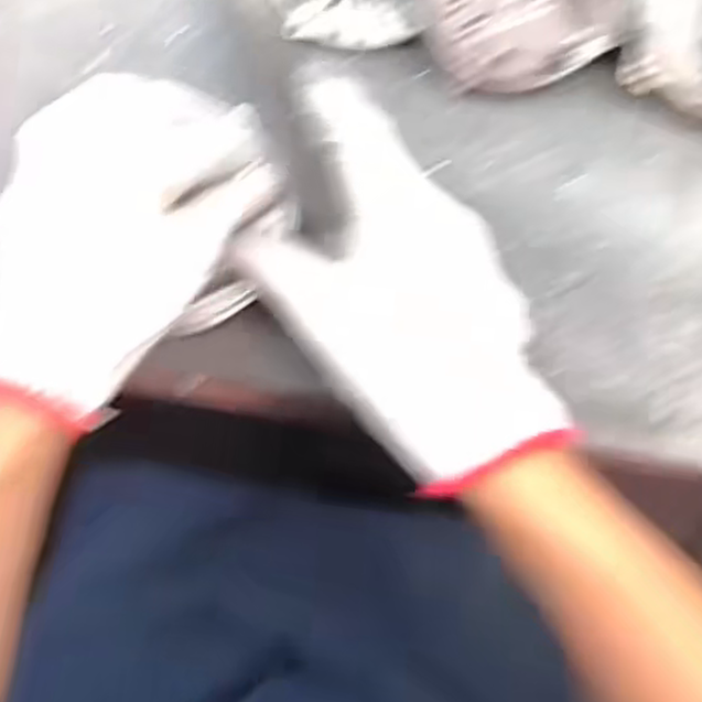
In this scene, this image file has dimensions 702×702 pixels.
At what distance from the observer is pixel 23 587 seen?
1.117ft

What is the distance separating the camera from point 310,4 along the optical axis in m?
0.419

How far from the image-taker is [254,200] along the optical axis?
38.0 cm

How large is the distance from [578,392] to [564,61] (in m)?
0.171

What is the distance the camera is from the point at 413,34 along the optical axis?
1.369ft

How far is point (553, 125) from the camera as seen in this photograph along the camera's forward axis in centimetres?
44.5

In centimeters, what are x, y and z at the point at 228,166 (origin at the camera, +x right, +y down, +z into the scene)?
(-5.8, -8.8, 37.2)

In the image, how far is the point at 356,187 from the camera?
35.2cm

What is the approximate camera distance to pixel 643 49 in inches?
16.44

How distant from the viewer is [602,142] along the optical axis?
0.448 meters

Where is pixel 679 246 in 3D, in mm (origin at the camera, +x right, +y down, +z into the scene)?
(168, -59, 442)

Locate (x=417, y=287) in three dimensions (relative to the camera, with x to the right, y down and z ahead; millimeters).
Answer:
(28, -31, 364)

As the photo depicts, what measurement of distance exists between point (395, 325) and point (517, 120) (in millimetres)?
157

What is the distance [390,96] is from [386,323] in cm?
14.0

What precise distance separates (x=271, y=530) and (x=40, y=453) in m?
0.233

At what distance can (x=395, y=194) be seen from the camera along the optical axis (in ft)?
1.165

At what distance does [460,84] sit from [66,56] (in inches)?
8.60
